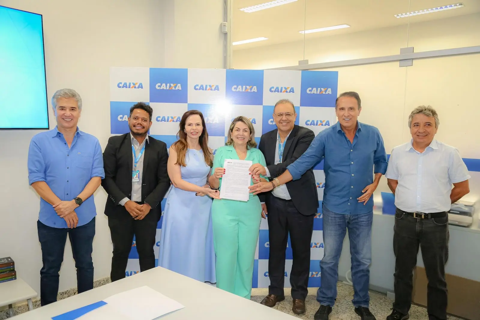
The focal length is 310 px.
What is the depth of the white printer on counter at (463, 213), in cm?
316.0
